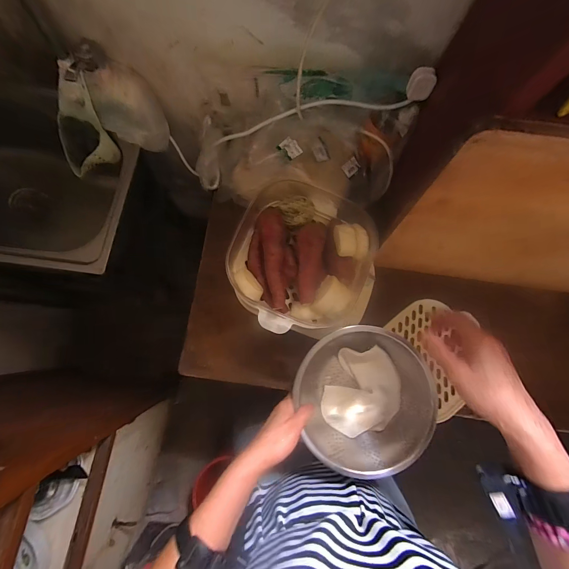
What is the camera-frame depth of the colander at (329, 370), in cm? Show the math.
Edge pixels: (364, 324), (364, 480)
Real size across the line of sight ≈ 26.5 cm
Apparent size = 480 - 324 = 156 px
Focal length ≈ 280 px
Distance = focal length × real size / apparent size = 280 × 26.5 / 156 = 47.6 cm
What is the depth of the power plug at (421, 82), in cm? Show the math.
Edge pixels: (428, 66), (412, 102)
Real size across the line of sight ≈ 6.7 cm
Apparent size = √((428 - 412)² + (102 - 66)²) = 39 px
Distance = focal length × real size / apparent size = 280 × 6.7 / 39 = 48.1 cm
